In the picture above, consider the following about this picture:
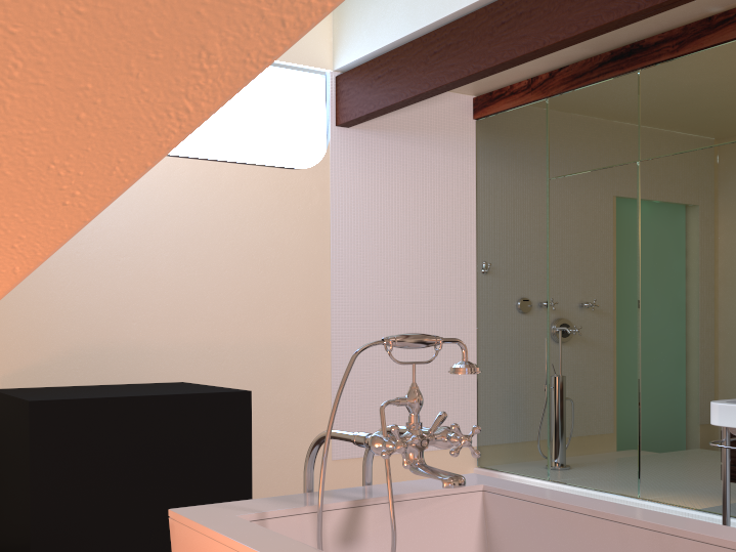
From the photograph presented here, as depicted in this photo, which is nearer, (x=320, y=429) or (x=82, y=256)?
(x=82, y=256)

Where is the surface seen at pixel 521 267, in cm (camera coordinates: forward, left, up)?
(545, -93, 5)

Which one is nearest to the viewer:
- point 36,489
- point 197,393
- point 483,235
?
point 36,489

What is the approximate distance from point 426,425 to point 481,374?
1.65 feet

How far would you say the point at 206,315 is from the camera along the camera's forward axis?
15.9ft

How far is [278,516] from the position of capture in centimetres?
184

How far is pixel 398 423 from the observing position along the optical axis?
5.46 m

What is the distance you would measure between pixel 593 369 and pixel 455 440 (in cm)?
326

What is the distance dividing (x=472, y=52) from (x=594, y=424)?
209 centimetres

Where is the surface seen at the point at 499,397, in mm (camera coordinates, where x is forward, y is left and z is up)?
(5589, -817, -759)

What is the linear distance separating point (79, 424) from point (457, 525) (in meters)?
1.85

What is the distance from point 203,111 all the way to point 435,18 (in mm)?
4120

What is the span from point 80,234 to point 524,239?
252 centimetres

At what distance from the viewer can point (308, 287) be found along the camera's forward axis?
5.19 meters

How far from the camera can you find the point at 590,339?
4944mm

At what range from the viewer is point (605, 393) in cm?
483

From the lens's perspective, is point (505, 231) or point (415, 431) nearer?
point (415, 431)

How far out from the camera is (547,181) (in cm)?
531

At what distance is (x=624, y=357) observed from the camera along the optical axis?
4.72 m

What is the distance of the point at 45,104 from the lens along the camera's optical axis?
1.86 ft

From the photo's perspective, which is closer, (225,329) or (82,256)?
(82,256)

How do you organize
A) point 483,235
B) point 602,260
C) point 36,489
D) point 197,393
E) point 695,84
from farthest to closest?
point 483,235 > point 602,260 > point 695,84 > point 197,393 > point 36,489

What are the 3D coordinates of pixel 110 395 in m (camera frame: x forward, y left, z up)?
(3.53, 1.00, -0.47)
